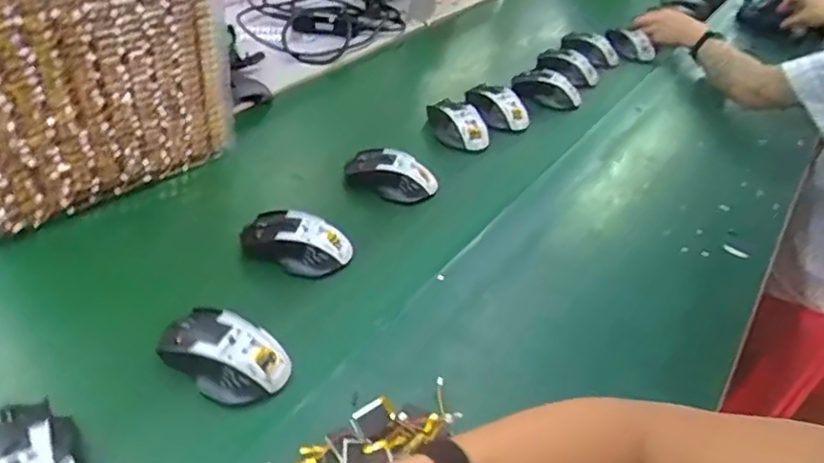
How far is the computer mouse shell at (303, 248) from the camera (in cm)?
67.2
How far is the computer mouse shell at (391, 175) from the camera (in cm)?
79.0
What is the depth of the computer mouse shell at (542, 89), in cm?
103.0
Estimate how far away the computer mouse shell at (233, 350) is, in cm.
54.8
